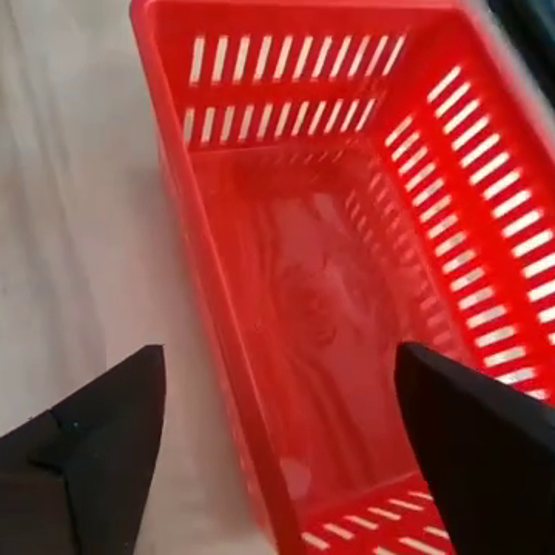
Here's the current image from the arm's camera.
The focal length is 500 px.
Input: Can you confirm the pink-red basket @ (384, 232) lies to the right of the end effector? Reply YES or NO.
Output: YES
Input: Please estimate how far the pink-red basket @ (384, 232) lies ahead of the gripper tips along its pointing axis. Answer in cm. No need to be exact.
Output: 9
